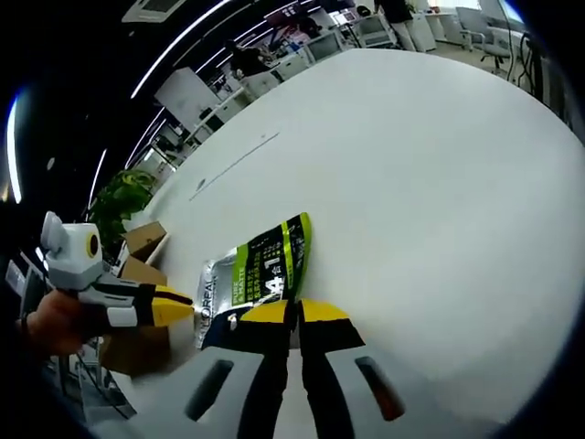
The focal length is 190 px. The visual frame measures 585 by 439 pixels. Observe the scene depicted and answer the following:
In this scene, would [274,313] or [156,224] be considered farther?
[156,224]

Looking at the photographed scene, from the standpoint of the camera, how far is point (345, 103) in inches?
11.53

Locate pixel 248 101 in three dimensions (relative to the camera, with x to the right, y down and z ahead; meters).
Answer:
(-0.780, -1.981, 2.830)

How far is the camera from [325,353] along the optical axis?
0.060 m

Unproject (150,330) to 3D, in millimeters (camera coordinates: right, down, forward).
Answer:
(-206, 165, 182)

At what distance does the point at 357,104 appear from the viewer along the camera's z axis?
26.8 cm

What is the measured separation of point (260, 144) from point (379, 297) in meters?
0.358

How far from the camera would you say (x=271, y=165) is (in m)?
0.297

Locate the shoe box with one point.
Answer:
(137, 265)

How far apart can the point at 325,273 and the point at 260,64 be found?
2.713 metres

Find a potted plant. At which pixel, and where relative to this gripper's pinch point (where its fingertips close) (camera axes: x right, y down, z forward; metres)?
[128, 206], offset (-0.628, -0.092, 0.396)

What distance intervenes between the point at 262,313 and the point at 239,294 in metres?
0.084

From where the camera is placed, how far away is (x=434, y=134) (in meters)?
0.153

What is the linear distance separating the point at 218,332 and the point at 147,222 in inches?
29.22

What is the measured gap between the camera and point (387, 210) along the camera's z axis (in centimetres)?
14.6

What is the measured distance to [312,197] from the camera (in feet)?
0.673

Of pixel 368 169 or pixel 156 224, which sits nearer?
pixel 368 169

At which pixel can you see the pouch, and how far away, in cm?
[256, 270], 17.3 cm

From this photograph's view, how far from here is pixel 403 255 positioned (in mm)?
119

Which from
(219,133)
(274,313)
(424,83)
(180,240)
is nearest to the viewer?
(274,313)
